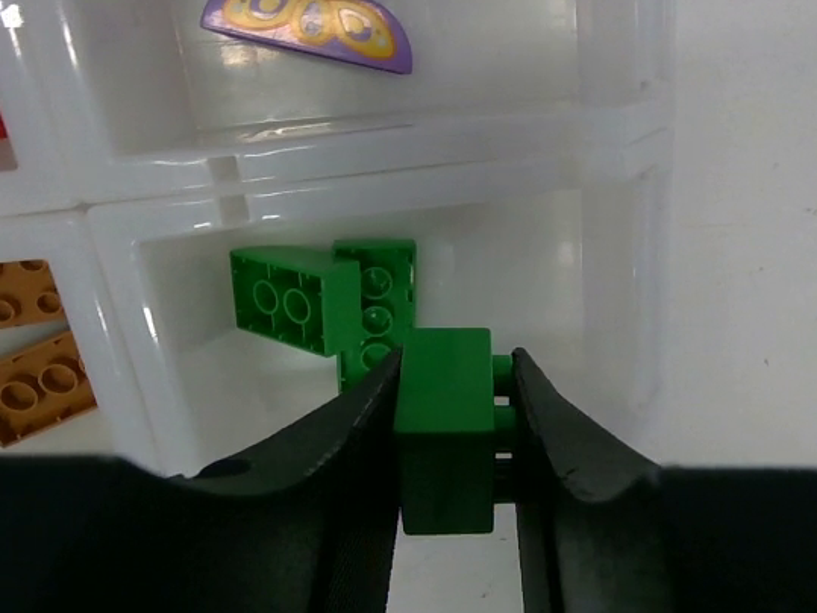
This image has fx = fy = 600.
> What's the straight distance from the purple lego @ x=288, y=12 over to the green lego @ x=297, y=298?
That's roughly 9.4 cm.
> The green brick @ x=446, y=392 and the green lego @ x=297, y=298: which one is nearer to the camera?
Looks like the green brick.
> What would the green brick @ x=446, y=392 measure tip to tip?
Probably 4.4 cm.
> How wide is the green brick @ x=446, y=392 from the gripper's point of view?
About 1.9 cm, judging by the image.
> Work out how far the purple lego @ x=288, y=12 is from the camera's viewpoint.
Somewhere near 17.5 cm.
